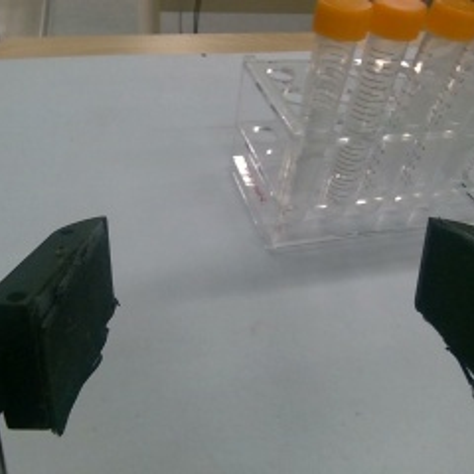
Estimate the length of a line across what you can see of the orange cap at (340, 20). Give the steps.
Real size: about 2.0 cm
Edge pixels: (315, 20), (370, 20)
Size in the image = 370 - 315 = 55 px
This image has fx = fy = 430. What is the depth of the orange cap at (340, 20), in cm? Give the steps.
Distance from the camera = focal length * real size / size in the image = 430 * 2.0 / 55 = 15.6 cm
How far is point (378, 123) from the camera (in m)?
0.20
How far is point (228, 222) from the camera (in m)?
0.24
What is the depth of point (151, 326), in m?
0.19
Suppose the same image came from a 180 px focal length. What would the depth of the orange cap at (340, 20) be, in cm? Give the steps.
Distance from the camera = focal length * real size / size in the image = 180 * 2.0 / 55 = 6.5 cm
